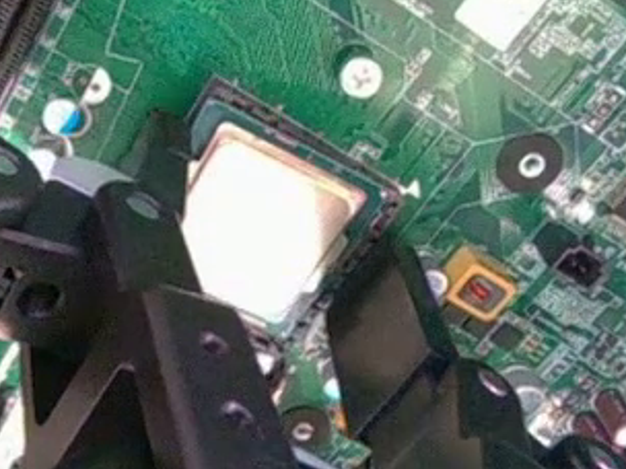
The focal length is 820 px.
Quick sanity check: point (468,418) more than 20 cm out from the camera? no
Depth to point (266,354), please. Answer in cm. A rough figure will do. roughly 17 cm
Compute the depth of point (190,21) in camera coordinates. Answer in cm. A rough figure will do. roughly 14 cm
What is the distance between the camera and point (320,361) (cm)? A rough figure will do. roughly 17 cm
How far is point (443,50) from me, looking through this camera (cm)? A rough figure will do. roughly 15 cm
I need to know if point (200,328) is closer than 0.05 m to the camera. no
